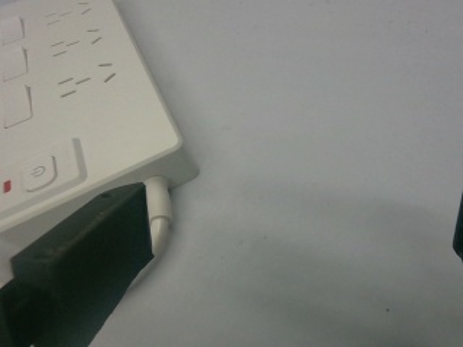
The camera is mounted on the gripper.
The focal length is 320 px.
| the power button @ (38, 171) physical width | 14 millimetres |
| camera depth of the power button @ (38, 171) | 137 millimetres |
